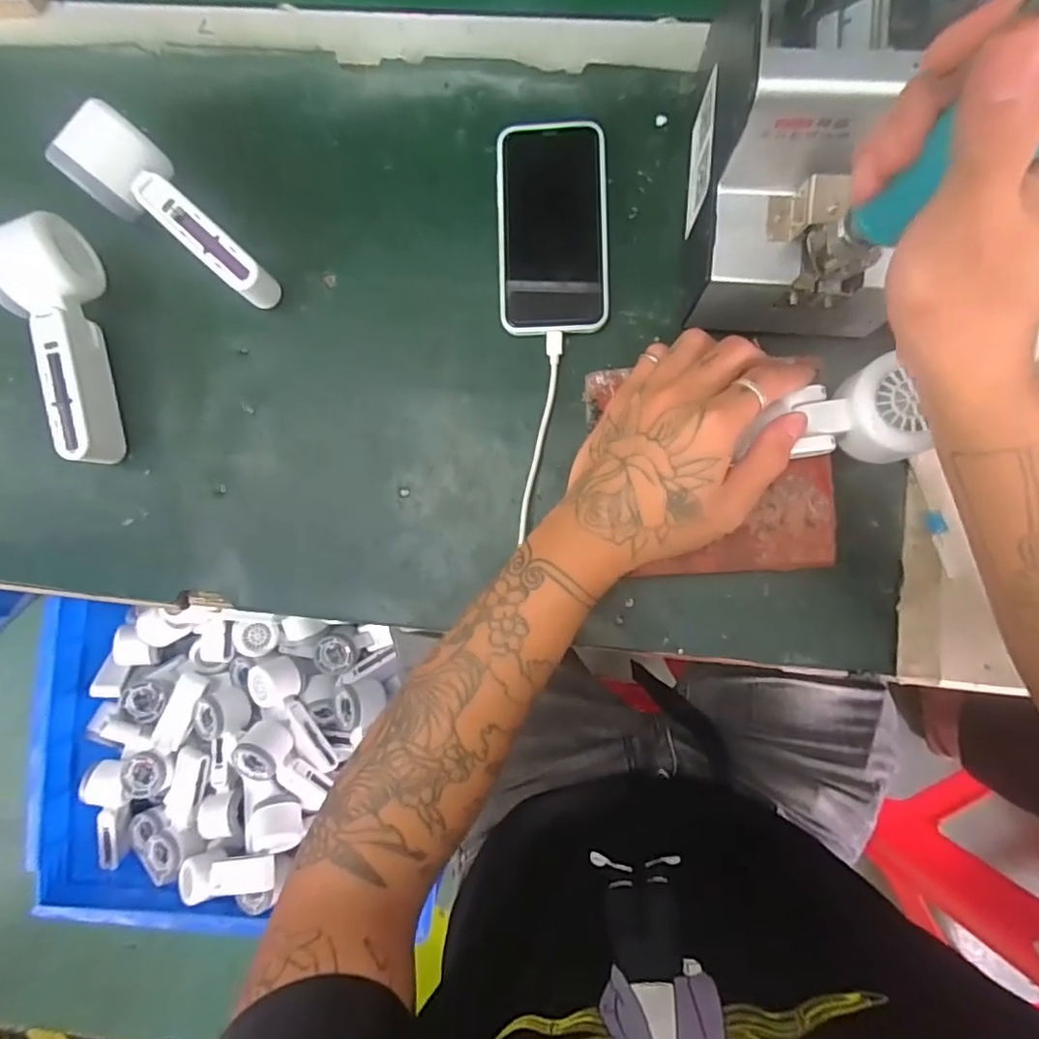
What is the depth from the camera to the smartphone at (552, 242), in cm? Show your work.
Edge pixels: (554, 123), (560, 332)
Physical span parallel to the image plane: about 14.5 cm
Span in the image = sqrt((560 - 554)^2 + (332 - 123)^2) = 209 px
Focal length: about 600 px
Distance from the camera = focal length * physical span / span in the image = 600 * 14.5 / 209 = 41.6 cm
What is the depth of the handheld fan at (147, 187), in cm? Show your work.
Edge pixels: (66, 123), (282, 296)
Physical span parallel to the image plane: about 18.9 cm
Span in the image = sqrt((282 - 66)^2 + (296 - 123)^2) = 277 px
Distance from the camera = focal length * physical span / span in the image = 600 * 18.9 / 277 = 40.9 cm
